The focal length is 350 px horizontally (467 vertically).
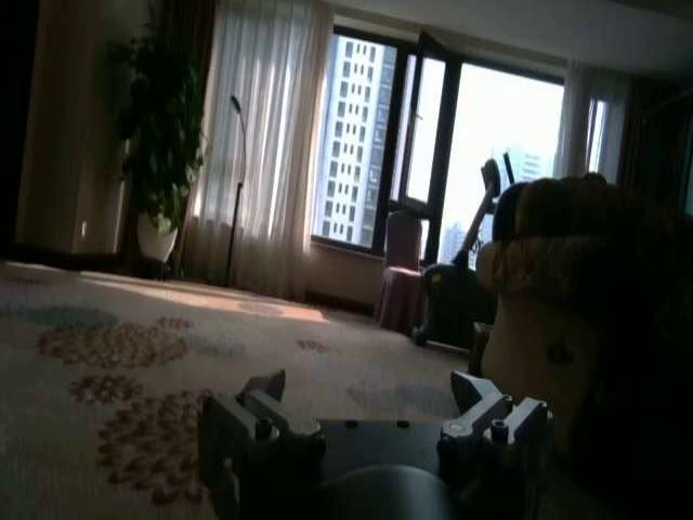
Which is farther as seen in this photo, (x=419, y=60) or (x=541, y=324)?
(x=419, y=60)

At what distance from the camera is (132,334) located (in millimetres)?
1670

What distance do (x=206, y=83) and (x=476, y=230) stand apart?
2.918m

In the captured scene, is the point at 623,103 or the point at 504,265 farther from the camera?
the point at 623,103

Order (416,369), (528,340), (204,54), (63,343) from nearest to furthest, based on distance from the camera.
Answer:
1. (63,343)
2. (528,340)
3. (416,369)
4. (204,54)

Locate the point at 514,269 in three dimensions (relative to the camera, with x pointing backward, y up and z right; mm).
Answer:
(-1548, -17, 728)

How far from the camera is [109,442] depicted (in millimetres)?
909

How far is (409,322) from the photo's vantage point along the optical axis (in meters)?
3.219

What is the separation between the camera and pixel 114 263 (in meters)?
3.163

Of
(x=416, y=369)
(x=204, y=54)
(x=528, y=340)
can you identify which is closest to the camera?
(x=528, y=340)

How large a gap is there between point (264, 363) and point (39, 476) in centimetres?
95.7

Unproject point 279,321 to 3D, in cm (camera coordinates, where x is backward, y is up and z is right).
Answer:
(-257.2, -31.2, -51.2)

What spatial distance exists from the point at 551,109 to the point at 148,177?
409.3 centimetres

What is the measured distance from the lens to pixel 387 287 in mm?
3359

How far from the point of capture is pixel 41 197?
8.858 ft

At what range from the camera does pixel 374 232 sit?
12.842 feet

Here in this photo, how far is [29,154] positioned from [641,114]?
5.490 metres

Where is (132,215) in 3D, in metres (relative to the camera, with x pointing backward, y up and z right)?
(-3.319, 0.348, -2.057)

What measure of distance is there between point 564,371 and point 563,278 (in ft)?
0.987

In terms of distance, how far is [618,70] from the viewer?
3.512 m

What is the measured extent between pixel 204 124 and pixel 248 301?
161.6cm

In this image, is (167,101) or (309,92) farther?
(309,92)

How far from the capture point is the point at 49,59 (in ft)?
8.756
